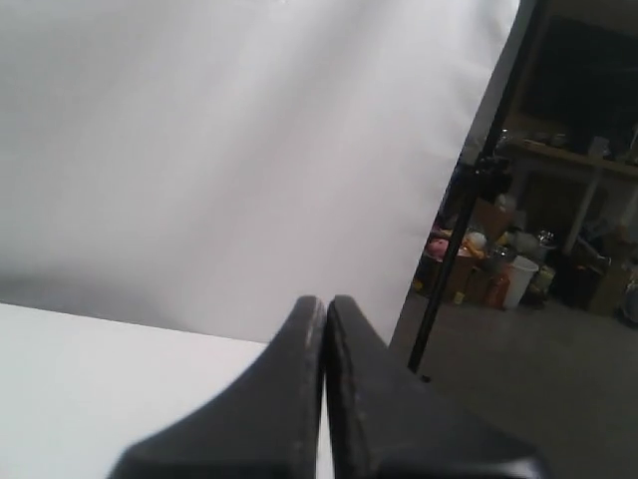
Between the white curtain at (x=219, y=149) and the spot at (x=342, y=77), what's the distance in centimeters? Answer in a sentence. My estimate is 20.5 cm.
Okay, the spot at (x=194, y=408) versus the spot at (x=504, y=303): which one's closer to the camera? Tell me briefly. The spot at (x=194, y=408), it seems.
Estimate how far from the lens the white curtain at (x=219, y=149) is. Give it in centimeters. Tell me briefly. 71.9 cm from the camera.
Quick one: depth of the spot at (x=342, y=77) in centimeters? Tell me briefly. Maybe 69.8 cm.
